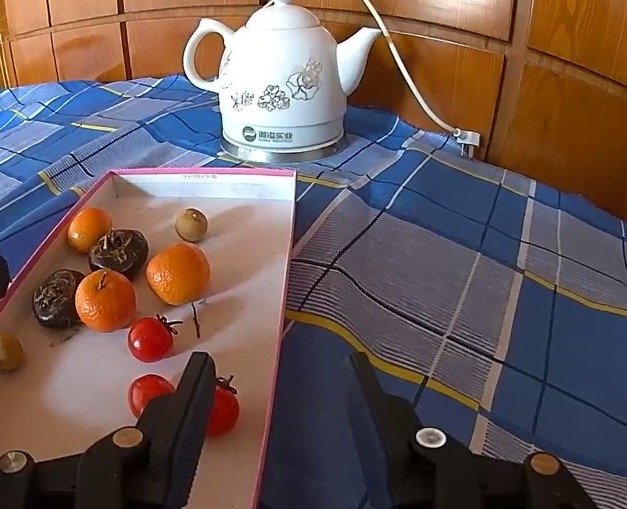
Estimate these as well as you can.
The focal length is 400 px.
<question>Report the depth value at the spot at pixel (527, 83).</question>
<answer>41.8 cm</answer>
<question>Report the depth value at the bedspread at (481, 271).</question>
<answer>30.2 cm</answer>
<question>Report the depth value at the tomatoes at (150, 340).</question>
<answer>19.8 cm</answer>
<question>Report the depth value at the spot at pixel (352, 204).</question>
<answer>34.6 cm</answer>
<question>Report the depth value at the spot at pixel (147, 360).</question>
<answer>20.0 cm</answer>
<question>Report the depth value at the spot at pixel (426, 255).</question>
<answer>30.9 cm</answer>
